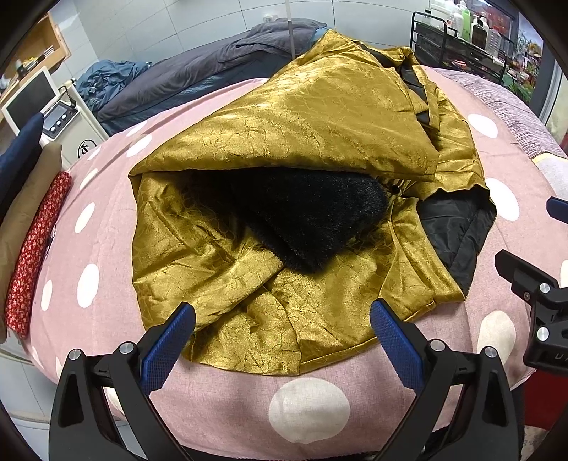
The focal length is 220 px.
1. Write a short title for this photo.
Robot Gripper Above a Gold Garment
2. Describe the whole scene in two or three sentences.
A shiny gold garment with a dark, fuzzy lining lies folded over on a pink surface with pale polka dots. Black gripper fingers with blue pads reach in from the bottom, and part of another black device shows at the right edge. Cushions, dark bedding and a black rack of bottles surround the area, with a pale tiled wall behind.
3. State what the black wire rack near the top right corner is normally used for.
It is normally used for holding and organizing small items such as bottles.
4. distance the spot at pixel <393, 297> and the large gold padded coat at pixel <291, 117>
About 16.5 cm.
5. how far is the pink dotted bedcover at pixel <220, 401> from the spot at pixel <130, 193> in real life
34.3 cm or so.
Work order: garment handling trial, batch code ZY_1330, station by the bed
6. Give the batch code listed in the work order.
The batch code listed is ZY_1330.
